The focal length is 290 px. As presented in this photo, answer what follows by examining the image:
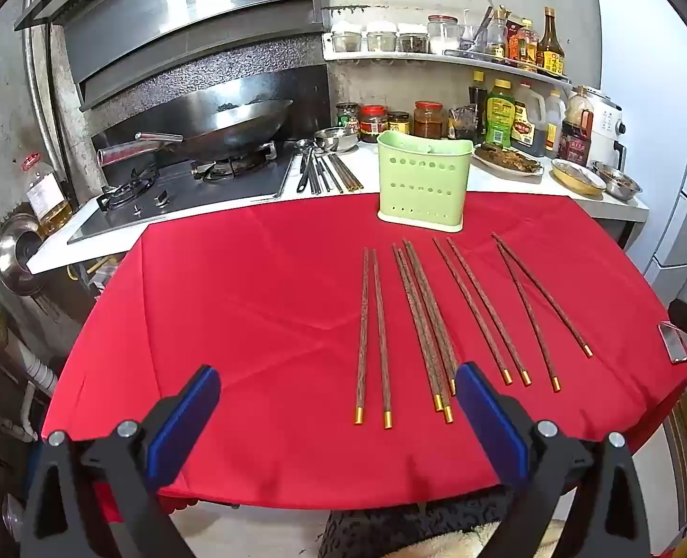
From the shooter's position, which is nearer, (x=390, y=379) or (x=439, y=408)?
(x=439, y=408)

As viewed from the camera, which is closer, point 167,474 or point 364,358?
point 167,474

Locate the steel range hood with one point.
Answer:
(186,30)

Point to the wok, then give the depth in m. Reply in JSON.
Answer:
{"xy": [238, 125], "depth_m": 0.528}

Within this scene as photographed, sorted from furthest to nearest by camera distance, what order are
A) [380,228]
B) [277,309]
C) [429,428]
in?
1. [380,228]
2. [277,309]
3. [429,428]

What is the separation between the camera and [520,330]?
292mm

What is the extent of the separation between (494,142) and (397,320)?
32.66 inches

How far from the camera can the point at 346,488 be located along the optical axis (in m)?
0.192

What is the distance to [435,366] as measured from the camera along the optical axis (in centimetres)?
26.8

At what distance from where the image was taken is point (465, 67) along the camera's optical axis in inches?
27.19

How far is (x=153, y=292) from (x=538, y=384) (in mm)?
528

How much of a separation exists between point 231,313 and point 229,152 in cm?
44.6

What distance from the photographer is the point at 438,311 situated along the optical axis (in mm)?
318

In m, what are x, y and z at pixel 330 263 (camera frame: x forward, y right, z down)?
(0.399, -0.017, -0.022)

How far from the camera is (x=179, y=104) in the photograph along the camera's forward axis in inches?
28.75

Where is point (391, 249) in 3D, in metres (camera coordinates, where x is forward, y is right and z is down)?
(0.415, 0.069, -0.043)

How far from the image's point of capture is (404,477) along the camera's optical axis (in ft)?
0.643

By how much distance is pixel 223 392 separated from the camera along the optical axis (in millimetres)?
263

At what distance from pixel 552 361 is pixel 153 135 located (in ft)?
2.430
